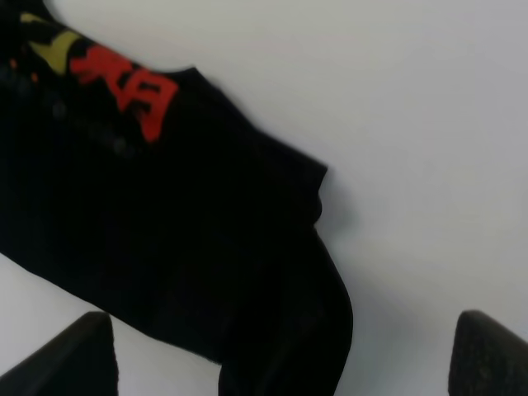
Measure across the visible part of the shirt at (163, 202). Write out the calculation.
True size: about 14.9 cm
Opposite edges: (97, 306), (229, 100)
Apparent size = sqrt((229 - 97)^2 + (306 - 100)^2) = 245 px
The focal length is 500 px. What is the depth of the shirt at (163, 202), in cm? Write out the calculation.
Distance = focal length * true size / apparent size = 500 * 14.9 / 245 = 30.4 cm
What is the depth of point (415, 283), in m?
0.330
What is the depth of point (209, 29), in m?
0.308
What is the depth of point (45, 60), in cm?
29.5
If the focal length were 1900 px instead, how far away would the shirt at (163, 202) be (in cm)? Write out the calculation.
Distance = focal length * true size / apparent size = 1900 * 14.9 / 245 = 115.6 cm
